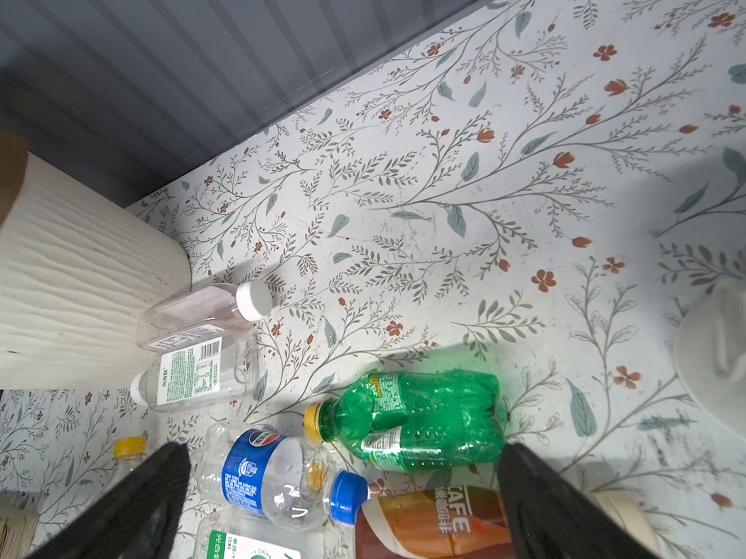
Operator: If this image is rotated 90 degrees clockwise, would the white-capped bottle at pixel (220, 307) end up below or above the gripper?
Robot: above
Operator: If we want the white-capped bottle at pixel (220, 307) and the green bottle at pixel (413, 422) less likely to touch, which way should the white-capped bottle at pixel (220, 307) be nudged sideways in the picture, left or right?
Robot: left
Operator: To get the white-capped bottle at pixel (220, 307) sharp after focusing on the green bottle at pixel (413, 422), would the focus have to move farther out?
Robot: yes
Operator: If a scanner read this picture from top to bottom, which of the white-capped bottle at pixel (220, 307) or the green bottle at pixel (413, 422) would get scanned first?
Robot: the white-capped bottle
